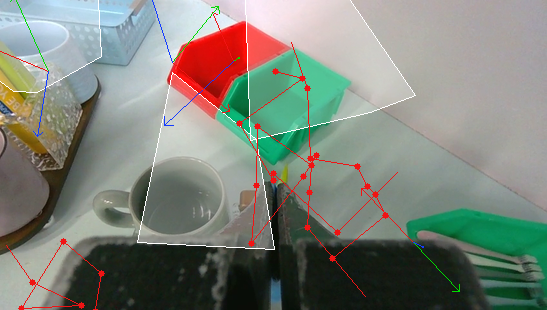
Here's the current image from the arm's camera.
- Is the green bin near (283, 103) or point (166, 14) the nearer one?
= green bin near (283, 103)
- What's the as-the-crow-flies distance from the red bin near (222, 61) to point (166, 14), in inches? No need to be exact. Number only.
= 10
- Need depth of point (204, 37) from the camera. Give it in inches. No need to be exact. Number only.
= 18
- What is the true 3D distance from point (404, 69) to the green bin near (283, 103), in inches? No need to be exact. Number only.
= 9
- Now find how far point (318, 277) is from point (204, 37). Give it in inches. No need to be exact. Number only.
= 19
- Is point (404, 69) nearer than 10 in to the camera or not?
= No.
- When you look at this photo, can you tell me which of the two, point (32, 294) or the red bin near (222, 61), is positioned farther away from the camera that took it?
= red bin near (222, 61)
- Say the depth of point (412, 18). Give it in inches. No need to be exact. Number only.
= 17
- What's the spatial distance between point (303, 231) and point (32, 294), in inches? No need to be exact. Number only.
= 13
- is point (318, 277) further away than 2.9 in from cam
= No.
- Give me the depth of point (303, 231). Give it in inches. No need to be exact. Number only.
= 3
